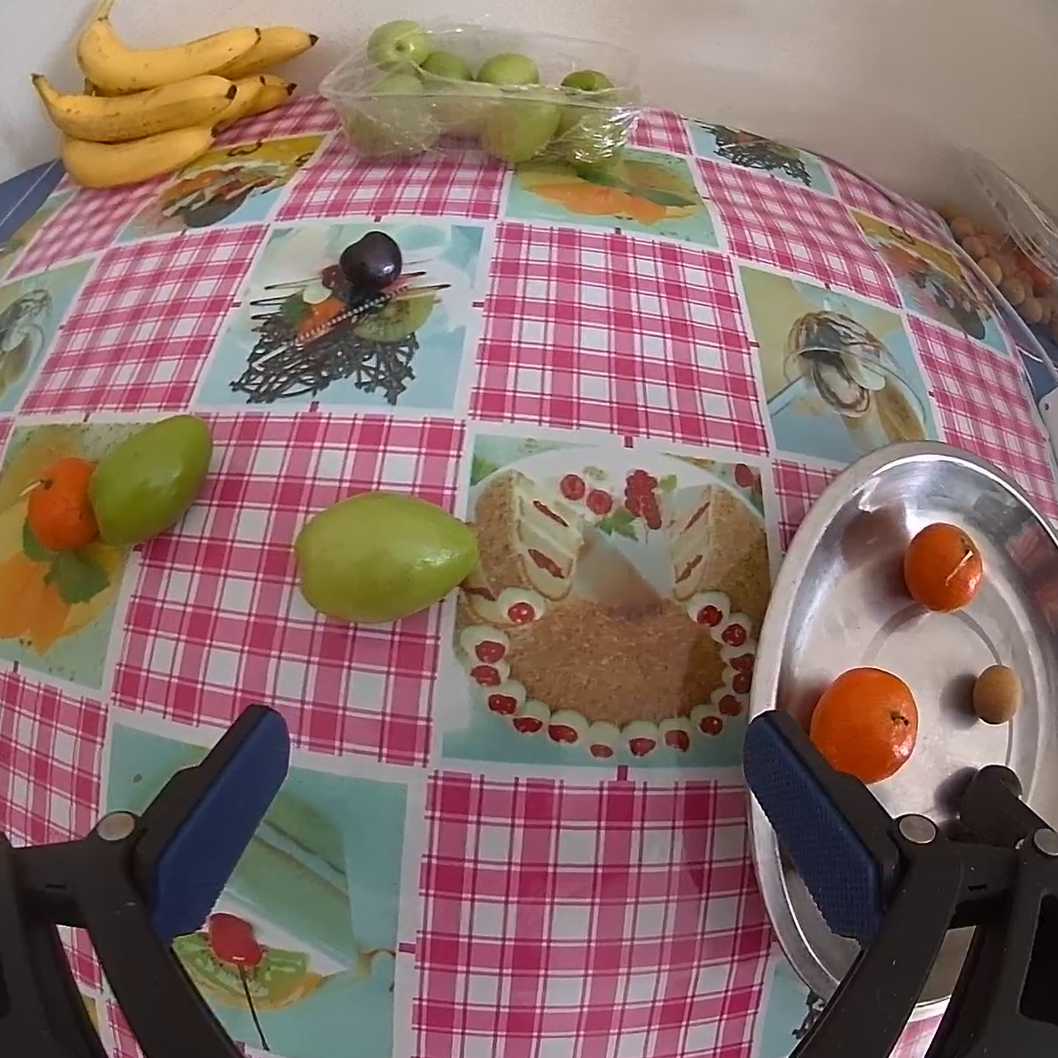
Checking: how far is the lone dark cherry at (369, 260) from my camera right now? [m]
Estimated at 0.211 meters.
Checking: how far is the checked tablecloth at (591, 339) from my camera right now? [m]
Estimated at 0.224 meters.
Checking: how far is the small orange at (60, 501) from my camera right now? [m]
Estimated at 0.158 meters.
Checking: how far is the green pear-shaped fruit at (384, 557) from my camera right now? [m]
Estimated at 0.152 meters.
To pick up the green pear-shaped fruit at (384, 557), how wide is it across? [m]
Probably around 0.039 meters.
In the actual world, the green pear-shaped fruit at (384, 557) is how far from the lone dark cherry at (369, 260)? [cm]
Roughly 14.4 centimeters.
